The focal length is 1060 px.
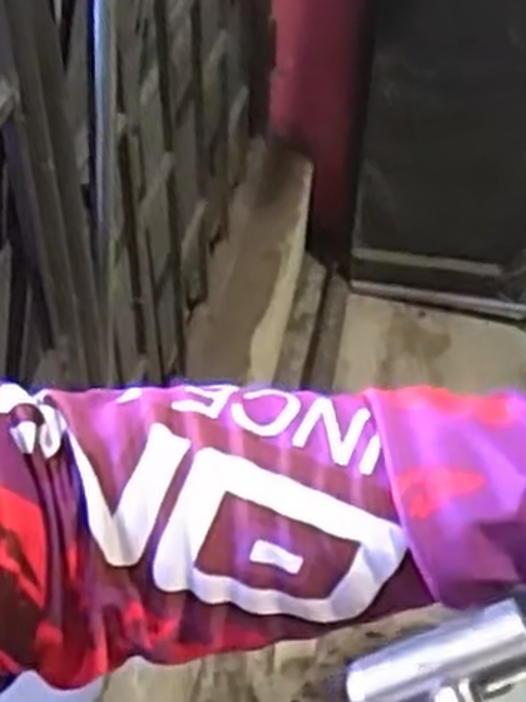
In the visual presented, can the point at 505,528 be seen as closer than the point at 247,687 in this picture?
Yes

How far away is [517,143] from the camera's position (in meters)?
1.373

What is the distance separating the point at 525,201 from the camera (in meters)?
1.411

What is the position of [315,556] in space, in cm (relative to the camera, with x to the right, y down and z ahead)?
(1.8, 6.7, 35.3)

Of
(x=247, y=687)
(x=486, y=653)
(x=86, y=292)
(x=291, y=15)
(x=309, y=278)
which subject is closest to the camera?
(x=486, y=653)

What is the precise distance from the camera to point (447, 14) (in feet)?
4.231

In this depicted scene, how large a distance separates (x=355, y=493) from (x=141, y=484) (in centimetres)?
7.1

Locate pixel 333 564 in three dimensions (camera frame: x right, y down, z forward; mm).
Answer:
(24, 70, 355)

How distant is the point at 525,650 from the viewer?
1.816 feet

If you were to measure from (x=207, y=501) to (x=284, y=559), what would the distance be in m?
0.032

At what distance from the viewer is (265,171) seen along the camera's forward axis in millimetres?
1477

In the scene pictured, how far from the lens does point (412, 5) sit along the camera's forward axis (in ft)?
4.249

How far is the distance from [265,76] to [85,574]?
43.96 inches

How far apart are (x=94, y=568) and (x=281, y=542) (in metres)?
0.062

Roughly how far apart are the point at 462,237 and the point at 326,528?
1.161 metres

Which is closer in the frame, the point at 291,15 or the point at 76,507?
the point at 76,507

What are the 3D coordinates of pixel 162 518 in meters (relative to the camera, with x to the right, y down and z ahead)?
(-0.033, 0.055, 0.354)

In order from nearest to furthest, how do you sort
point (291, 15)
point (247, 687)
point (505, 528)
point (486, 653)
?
point (505, 528) → point (486, 653) → point (247, 687) → point (291, 15)

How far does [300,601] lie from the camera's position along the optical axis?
0.363 meters

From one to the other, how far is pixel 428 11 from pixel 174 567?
1.089m

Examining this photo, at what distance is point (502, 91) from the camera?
1.332 m

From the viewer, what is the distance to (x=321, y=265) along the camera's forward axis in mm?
1519

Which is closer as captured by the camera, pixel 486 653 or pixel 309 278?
pixel 486 653
